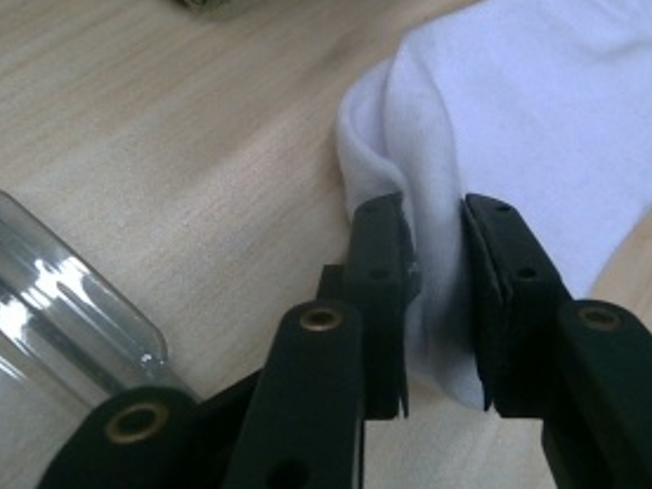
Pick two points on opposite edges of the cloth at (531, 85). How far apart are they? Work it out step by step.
Real span: about 8.5 cm
Edge pixels: (459, 13), (651, 205)
Span in pixels = sqrt((651 - 459)^2 + (205 - 13)^2) = 272 px
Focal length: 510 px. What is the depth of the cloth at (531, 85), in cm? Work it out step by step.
Depth = focal length * real span / span in pixels = 510 * 8.5 / 272 = 15.9 cm
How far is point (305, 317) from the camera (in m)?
0.068
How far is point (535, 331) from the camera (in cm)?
7.2
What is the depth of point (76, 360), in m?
0.084
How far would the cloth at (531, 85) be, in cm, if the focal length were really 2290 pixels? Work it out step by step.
Depth = focal length * real span / span in pixels = 2290 * 8.5 / 272 = 71.6 cm
